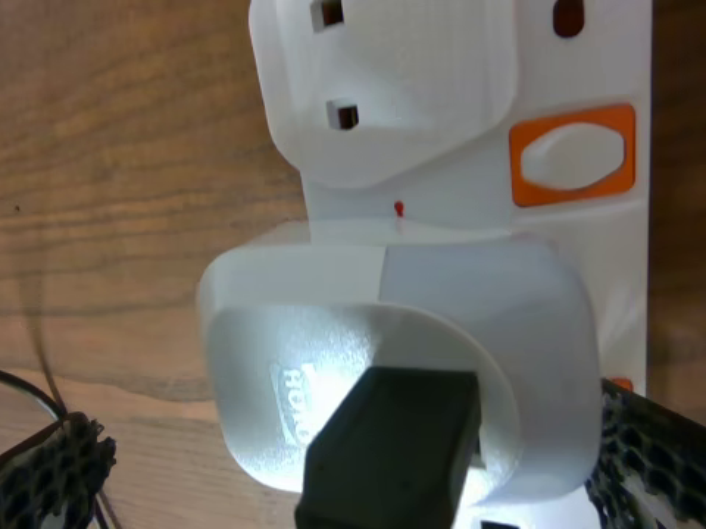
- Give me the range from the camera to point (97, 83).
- 143 mm.
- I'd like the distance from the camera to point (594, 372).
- 70 mm.
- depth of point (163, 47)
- 132 mm.
